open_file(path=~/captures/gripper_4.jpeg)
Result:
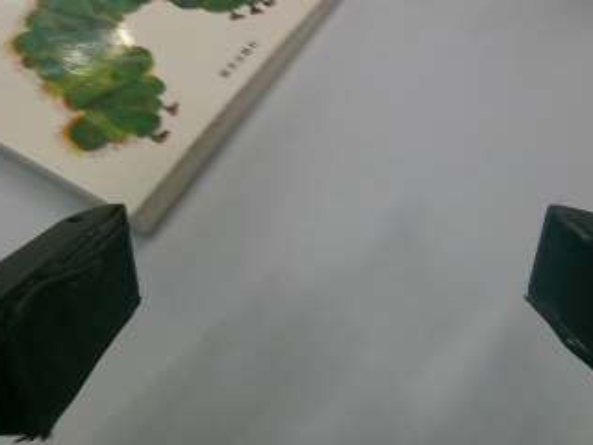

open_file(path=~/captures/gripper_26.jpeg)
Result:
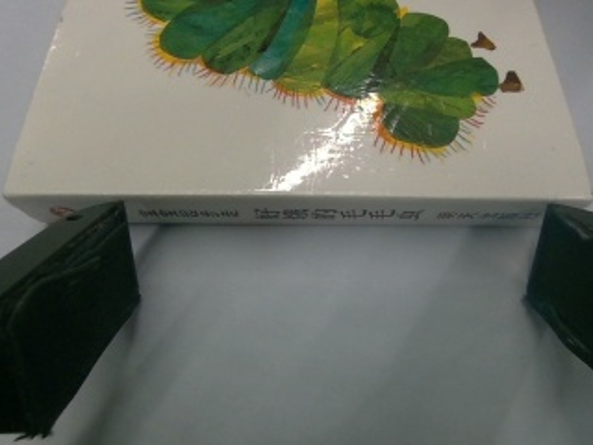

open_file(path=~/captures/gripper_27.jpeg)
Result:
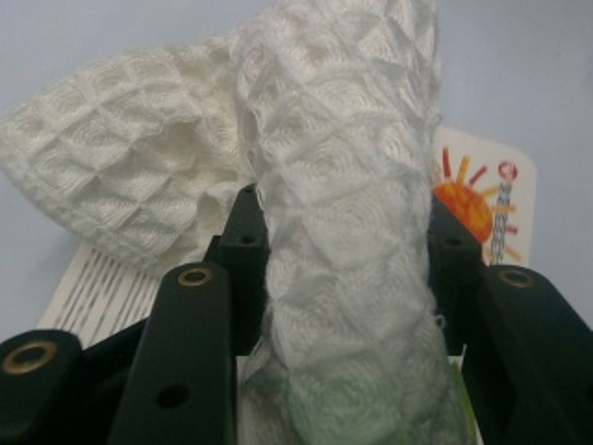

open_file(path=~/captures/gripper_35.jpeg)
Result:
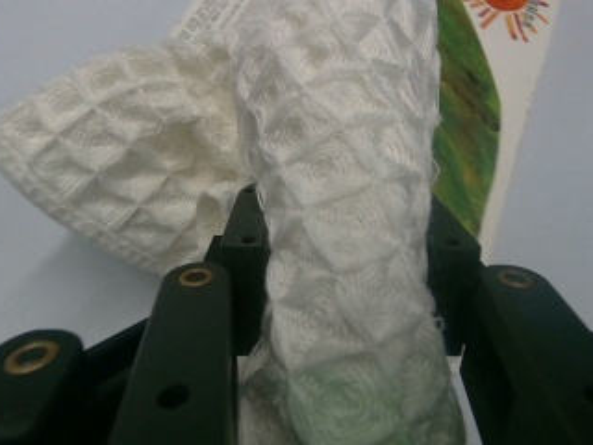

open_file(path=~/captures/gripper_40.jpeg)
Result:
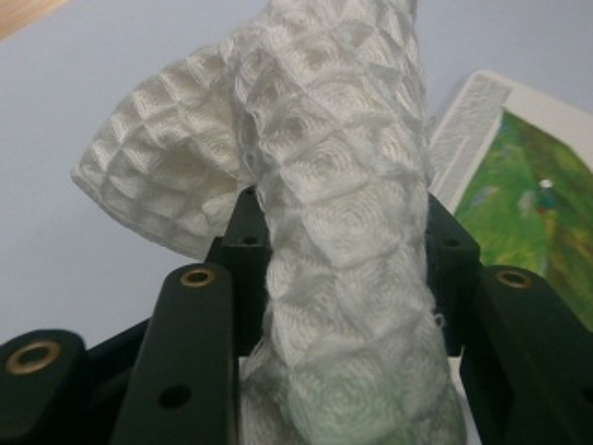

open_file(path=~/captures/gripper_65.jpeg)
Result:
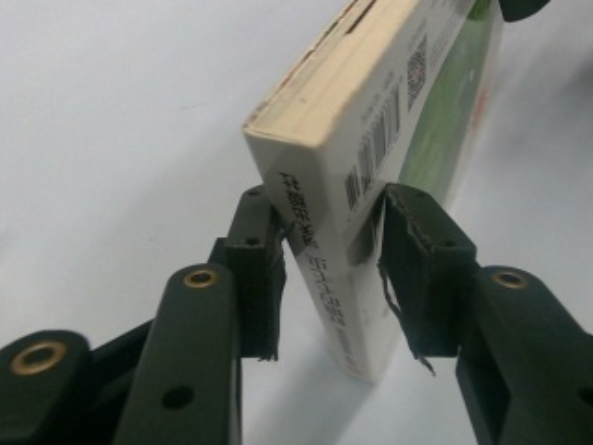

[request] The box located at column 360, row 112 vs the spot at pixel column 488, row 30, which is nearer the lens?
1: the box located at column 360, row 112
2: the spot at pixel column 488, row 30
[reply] 1
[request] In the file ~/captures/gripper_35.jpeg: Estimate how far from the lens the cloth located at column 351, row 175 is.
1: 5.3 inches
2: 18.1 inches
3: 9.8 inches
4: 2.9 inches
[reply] 4
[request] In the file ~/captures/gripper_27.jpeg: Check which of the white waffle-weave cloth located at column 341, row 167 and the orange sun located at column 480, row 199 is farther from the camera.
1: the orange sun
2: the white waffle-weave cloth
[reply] 1
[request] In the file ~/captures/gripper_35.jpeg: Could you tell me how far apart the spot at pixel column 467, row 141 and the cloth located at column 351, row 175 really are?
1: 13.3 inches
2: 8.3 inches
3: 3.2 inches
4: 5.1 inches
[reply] 3
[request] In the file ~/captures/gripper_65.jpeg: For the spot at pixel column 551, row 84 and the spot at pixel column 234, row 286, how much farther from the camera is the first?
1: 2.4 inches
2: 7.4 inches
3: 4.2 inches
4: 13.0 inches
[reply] 2
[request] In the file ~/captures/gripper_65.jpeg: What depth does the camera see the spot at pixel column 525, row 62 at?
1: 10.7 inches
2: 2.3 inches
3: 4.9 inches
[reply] 1
